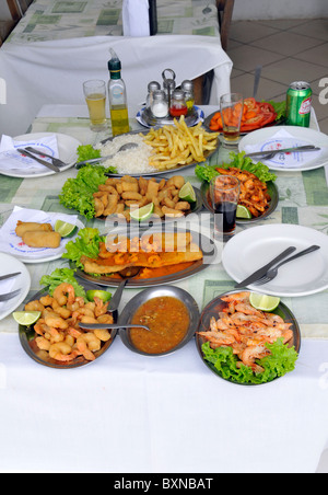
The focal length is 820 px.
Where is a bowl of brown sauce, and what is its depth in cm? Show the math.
Position in the image: (160, 321)
Endpoints: (121, 338), (196, 303)
Size in pixels = √((196 − 121)² + (338 − 303)²) = 83 px
Physical size ≈ 16.7 cm
Distance = focal length × physical size ÷ size in pixels = 820 × 16.7 ÷ 83 = 165.0 cm
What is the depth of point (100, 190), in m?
2.080
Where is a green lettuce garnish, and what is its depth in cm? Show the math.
Position in the image: (246, 372)
Endpoints: (207, 360), (295, 361)
Size in pixels = √((295 − 207)² + (361 − 360)²) = 88 px
Physical size ≈ 16.5 cm
Distance = focal length × physical size ÷ size in pixels = 820 × 16.5 ÷ 88 = 153.8 cm
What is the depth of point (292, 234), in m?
1.882
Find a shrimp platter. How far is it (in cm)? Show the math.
Position in the image: (245, 333)
Endpoints: (200, 322), (299, 345)
Size in pixels = √((299 − 200)² + (345 − 322)²) = 102 px
Physical size ≈ 19.7 cm
Distance = focal length × physical size ÷ size in pixels = 820 × 19.7 ÷ 102 = 158.4 cm
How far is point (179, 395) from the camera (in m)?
1.585
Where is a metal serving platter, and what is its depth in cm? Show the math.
Position in the image: (163, 279)
Endpoints: (77, 276), (217, 251)
Size in pixels = √((217 − 77)² + (276 − 251)²) = 142 px
Physical size ≈ 31.9 cm
Distance = focal length × physical size ÷ size in pixels = 820 × 31.9 ÷ 142 = 184.2 cm
